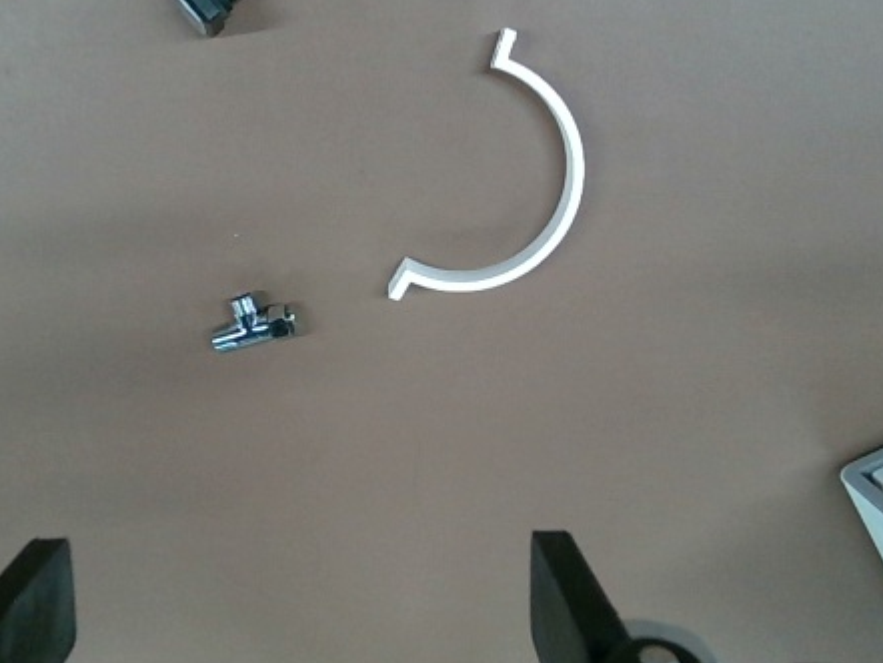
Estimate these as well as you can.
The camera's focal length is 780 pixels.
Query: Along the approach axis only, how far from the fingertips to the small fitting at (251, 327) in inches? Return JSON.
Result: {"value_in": 15.0}
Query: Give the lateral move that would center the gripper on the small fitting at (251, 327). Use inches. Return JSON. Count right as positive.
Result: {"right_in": -2.5}
